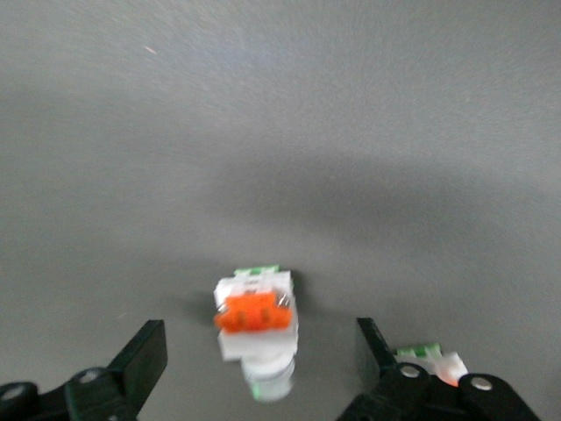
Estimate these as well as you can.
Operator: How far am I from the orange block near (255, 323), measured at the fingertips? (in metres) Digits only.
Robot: 0.014
